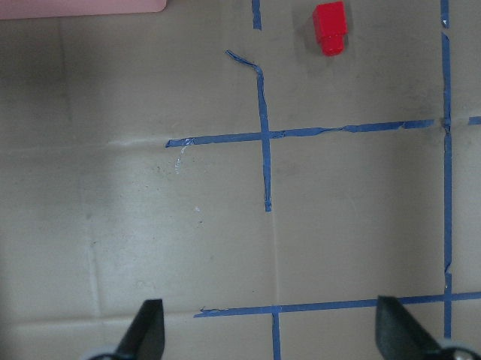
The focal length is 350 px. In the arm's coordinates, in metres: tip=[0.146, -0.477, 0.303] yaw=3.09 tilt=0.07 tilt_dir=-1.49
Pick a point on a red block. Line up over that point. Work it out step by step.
Red block: pixel (329, 15)
Going straight down, the gripper lands at: (254, 213)
Gap right in the picture ~ 0.092 m
Gap up in the picture ~ 0.239 m
Picture right, in the arm's axes = (cos(yaw), sin(yaw)) = (cos(3.09), sin(3.09)) = (-0.999, 0.052)
Picture up, in the arm's axes = (-sin(yaw), cos(yaw)) = (-0.052, -0.999)
Move = gap right * picture right + gap up * picture up = 0.092 * (-0.999, 0.052) + 0.239 * (-0.052, -0.999) = (-0.104, -0.234) m
Target = tip + move = (0.146, -0.477) + (-0.104, -0.234) = (0.042, -0.711) m
Length of the move = sqrt((-0.104)**2 + (-0.234)**2) = 0.256 m
Lined up before moving (within 0.02 m)? 0.256 >= 0.02, so no
